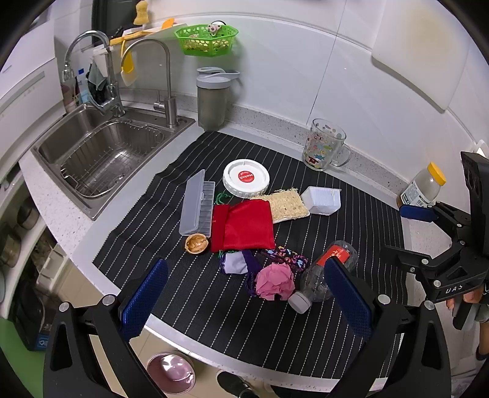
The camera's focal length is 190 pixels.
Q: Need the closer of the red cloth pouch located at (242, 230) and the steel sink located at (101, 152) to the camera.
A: red cloth pouch
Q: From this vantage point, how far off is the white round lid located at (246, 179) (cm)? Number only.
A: 38.0
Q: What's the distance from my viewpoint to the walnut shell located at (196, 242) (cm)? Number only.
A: 28.3
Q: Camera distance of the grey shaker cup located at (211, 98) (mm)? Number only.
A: 402
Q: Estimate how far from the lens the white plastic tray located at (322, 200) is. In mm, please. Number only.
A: 333
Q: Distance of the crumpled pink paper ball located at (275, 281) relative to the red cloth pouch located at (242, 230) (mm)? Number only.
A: 93
